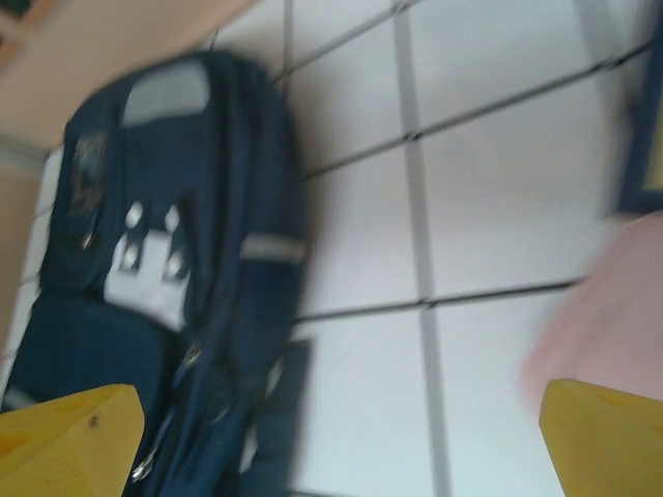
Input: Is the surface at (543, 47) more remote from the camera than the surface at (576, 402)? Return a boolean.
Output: True
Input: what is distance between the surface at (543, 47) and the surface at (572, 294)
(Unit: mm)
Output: About 129 millimeters.
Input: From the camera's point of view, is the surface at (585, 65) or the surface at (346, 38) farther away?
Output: The surface at (346, 38).
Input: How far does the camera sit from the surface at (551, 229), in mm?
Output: About 188 millimeters.
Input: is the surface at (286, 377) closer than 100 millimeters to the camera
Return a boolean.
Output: False
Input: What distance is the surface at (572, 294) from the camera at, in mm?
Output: About 177 millimeters.
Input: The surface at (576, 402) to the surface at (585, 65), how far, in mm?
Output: About 183 millimeters.
